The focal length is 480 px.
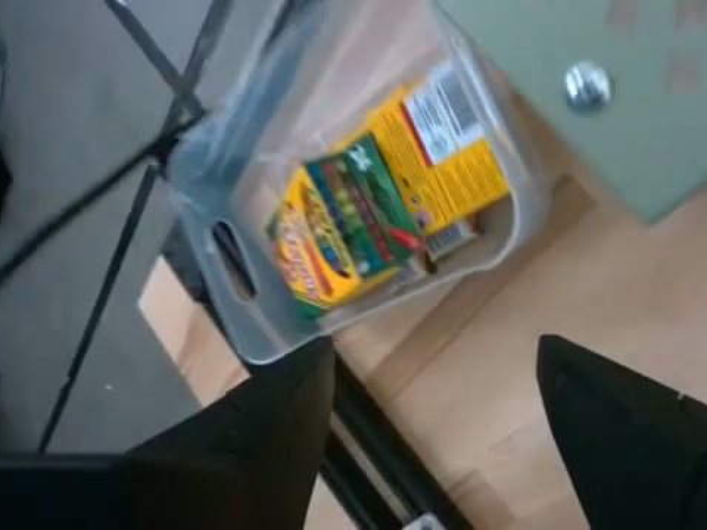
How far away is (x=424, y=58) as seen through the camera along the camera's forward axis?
0.897ft

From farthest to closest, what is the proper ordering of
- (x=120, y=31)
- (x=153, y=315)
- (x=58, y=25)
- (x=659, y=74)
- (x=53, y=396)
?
1. (x=53, y=396)
2. (x=58, y=25)
3. (x=120, y=31)
4. (x=153, y=315)
5. (x=659, y=74)

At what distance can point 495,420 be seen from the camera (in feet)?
0.95

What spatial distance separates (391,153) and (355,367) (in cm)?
16.7

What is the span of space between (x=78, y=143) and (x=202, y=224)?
2085 millimetres

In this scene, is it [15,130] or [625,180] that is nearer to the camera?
[625,180]

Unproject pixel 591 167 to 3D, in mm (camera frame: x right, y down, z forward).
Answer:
(49, -20, 94)

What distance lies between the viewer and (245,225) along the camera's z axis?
0.40 metres

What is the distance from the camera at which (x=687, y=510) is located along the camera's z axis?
57 mm

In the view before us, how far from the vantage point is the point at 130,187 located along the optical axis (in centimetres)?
198.6

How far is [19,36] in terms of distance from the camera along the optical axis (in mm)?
2251

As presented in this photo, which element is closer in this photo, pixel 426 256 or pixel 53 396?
pixel 426 256

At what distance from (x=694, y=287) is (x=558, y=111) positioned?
0.560ft

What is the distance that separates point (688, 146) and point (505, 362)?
0.21m

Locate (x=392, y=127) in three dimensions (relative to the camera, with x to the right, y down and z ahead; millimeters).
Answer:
(21, -73, 253)

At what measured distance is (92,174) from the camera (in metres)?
2.11

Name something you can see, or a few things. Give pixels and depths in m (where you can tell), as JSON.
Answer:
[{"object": "clear bin", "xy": [265, 331]}, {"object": "printed yellow-orange boxes", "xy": [382, 192], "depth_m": 0.259}]

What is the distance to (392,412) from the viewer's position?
33.9 centimetres
